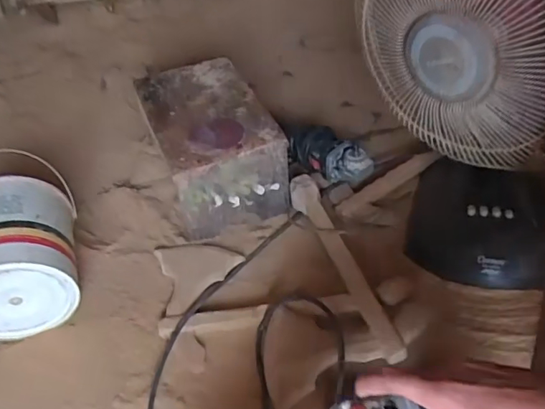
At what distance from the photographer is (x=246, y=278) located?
2.810 ft

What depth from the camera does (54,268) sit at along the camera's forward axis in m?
0.730

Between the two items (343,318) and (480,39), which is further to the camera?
(343,318)

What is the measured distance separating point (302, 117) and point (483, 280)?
0.565 meters

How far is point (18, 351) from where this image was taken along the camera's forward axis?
2.569ft

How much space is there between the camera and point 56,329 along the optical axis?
807 millimetres

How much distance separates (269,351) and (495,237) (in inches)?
15.78

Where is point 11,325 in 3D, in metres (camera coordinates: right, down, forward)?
(-0.391, 0.181, 0.779)

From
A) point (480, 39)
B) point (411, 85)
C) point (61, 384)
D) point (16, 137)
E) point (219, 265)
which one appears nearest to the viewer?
point (480, 39)

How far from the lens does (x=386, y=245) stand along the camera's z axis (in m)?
0.888

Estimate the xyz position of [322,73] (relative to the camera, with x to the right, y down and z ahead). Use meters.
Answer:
(0.116, -0.308, 1.265)

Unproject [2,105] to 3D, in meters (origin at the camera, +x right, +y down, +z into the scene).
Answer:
(-0.628, -0.230, 1.207)

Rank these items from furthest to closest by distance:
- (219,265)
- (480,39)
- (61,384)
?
(219,265) → (61,384) → (480,39)

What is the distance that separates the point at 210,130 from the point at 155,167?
0.213 meters

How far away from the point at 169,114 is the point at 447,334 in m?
0.561

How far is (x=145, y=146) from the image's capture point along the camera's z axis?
1.092 metres

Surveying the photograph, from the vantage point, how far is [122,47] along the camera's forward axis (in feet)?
4.737

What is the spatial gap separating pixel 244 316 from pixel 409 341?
235 millimetres

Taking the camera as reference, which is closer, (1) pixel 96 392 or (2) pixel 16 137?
(1) pixel 96 392

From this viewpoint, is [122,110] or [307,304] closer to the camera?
[307,304]

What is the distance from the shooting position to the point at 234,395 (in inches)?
28.52

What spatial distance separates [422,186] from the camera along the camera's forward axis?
3.254 ft

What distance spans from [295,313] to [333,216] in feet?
0.762
